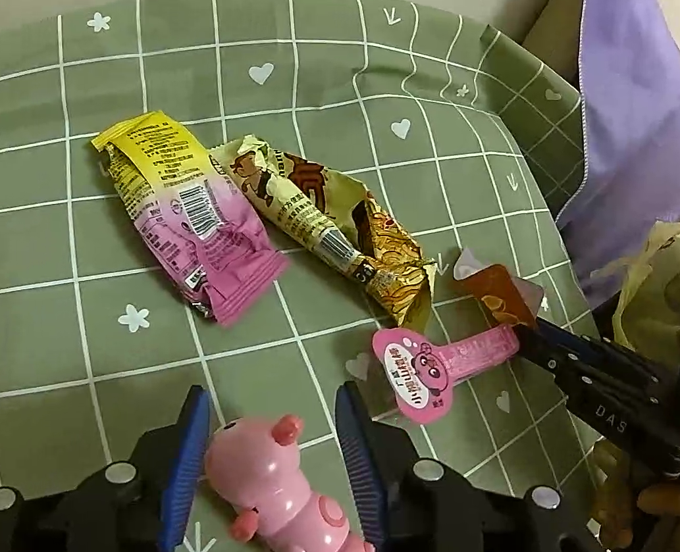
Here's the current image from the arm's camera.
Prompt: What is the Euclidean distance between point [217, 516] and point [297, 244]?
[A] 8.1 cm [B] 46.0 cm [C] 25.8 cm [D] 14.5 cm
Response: [D] 14.5 cm

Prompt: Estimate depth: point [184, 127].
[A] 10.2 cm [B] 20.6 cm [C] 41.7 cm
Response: [B] 20.6 cm

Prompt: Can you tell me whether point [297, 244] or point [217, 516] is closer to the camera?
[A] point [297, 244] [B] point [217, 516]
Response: [B] point [217, 516]

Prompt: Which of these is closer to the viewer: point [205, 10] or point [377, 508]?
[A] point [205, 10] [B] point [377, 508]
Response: [B] point [377, 508]

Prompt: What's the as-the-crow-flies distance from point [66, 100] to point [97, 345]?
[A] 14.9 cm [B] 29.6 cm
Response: [A] 14.9 cm

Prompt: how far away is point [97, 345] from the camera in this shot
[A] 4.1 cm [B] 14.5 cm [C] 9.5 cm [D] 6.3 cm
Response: [B] 14.5 cm

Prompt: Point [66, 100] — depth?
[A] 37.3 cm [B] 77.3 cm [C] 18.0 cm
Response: [C] 18.0 cm

